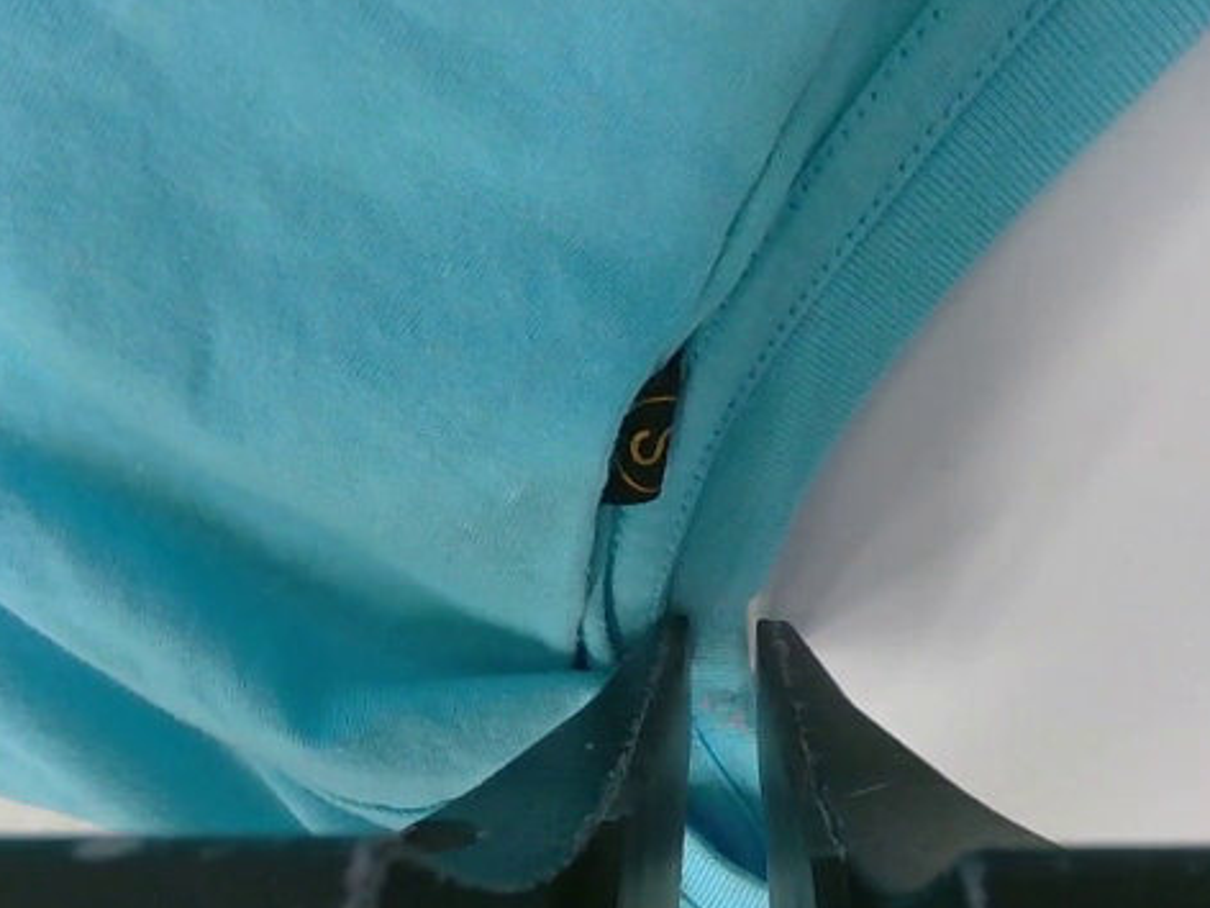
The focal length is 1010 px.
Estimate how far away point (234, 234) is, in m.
0.119
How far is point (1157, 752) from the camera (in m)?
0.160
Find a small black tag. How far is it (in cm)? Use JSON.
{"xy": [644, 447], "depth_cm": 13.3}
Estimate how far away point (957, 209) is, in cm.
12.0
